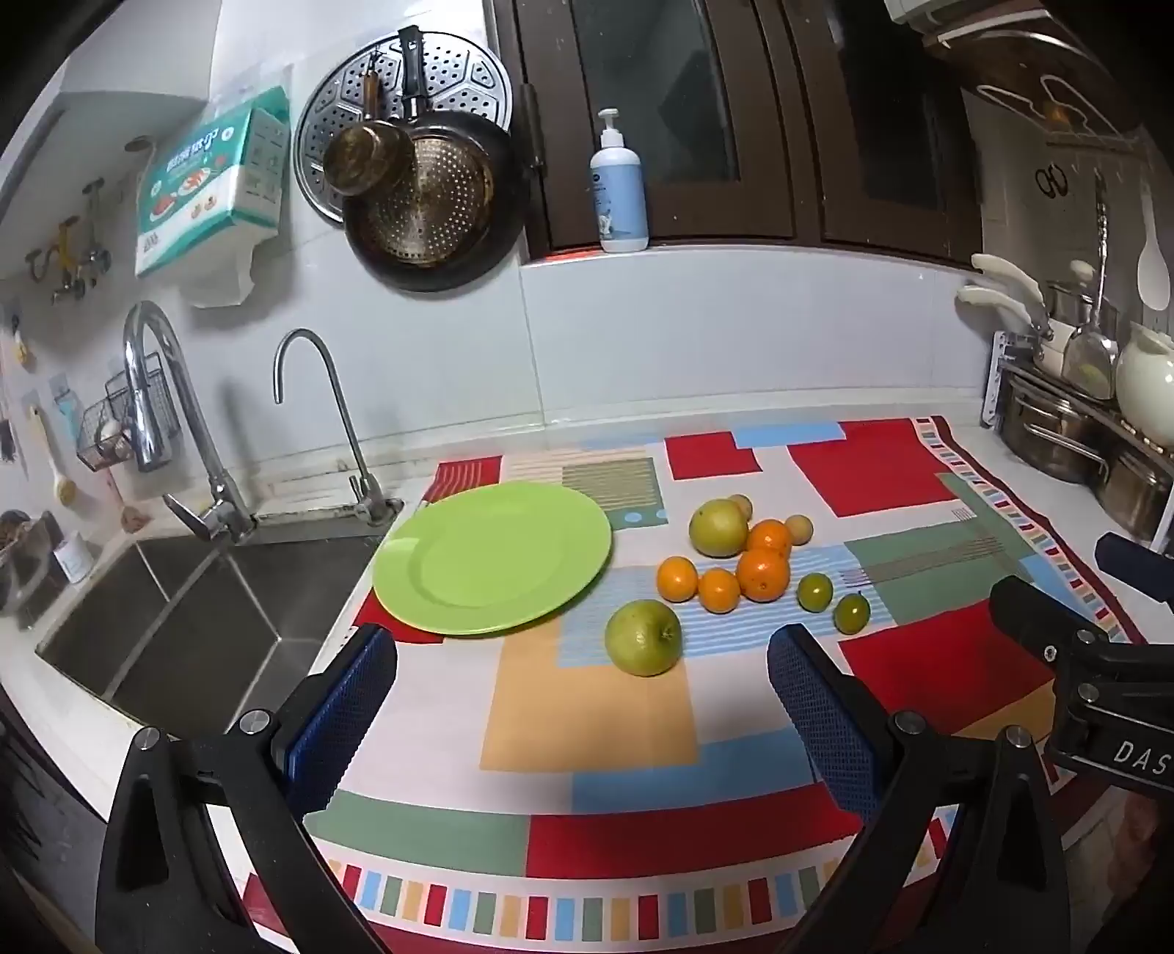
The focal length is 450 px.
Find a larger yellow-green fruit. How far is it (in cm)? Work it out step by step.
Pixel: (720, 527)
Edge pixels: (688, 528), (748, 528)
Apparent size = 748 - 688 = 60 px
Actual size ≈ 5.0 cm
Depth = focal length × actual size / apparent size = 450 × 5.0 / 60 = 37.5 cm
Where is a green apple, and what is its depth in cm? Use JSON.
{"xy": [644, 637], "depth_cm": 26.3}
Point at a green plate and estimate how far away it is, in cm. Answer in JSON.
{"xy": [492, 558], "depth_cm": 40.8}
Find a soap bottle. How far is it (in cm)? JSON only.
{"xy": [618, 188], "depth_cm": 43.1}
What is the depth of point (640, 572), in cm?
37.3
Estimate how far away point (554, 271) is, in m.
0.481
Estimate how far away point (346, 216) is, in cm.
40.2
